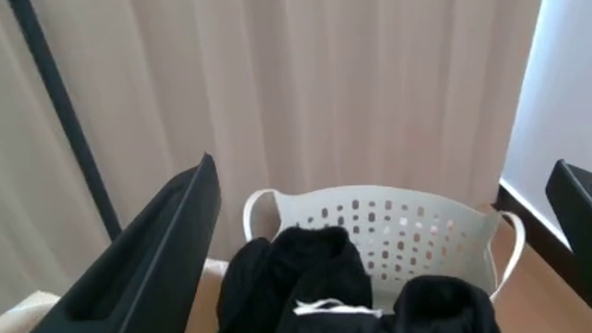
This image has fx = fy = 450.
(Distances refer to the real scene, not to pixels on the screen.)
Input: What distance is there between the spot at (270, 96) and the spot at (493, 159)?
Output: Just about 663 mm.
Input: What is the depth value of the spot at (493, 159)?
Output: Roughly 1233 mm from the viewpoint.
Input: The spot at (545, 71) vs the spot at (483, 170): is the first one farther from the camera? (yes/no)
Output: No.
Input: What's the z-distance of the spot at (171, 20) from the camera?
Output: Somewhere near 882 mm.
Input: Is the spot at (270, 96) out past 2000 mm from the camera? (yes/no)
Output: No.
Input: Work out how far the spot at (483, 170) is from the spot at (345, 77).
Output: Close to 533 mm.
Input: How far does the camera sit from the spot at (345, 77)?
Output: About 1012 mm from the camera.
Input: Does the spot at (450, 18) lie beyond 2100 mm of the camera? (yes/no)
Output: No.
